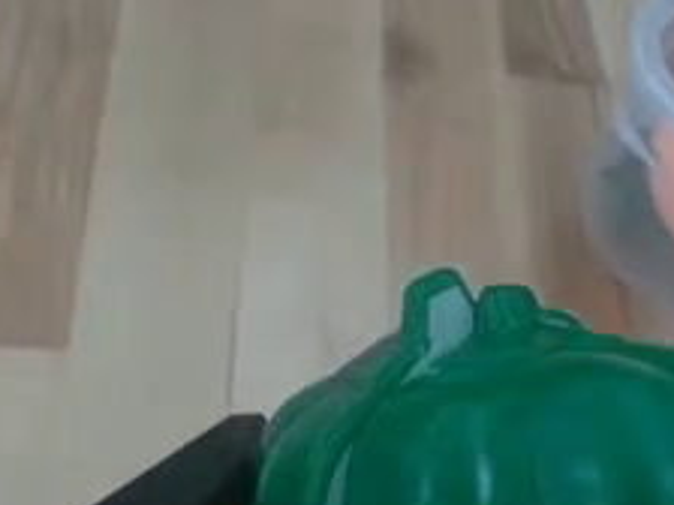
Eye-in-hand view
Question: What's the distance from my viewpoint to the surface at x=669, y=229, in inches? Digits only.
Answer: 10.5

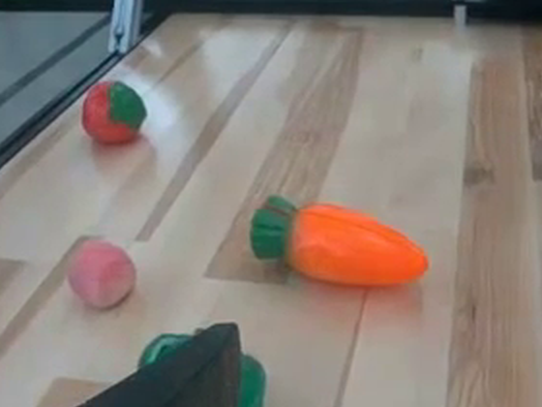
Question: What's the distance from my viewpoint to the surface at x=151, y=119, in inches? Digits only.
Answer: 19.9

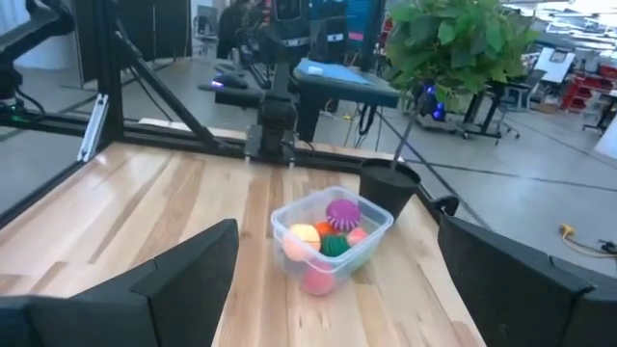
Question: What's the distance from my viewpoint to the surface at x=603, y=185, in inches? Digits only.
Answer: 148.0

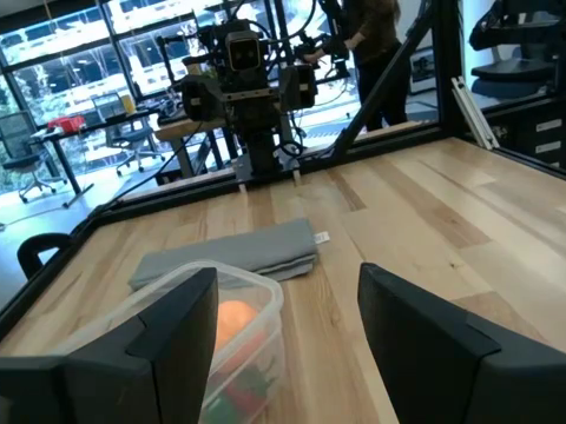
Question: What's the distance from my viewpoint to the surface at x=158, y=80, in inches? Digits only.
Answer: 148.0

